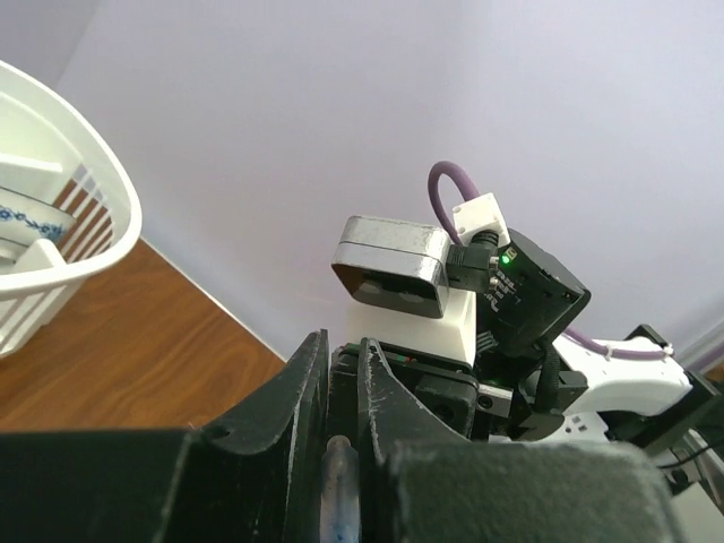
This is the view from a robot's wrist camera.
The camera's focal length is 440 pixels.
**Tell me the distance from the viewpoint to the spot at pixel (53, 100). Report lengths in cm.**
50.3 centimeters

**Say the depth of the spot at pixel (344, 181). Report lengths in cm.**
68.9 centimeters

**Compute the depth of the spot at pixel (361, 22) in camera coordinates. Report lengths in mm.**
616 millimeters

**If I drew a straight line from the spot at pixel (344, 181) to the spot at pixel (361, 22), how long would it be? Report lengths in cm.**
22.4 centimeters

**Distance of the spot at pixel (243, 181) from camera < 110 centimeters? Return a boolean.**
true

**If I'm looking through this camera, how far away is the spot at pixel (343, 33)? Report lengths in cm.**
62.6 centimeters

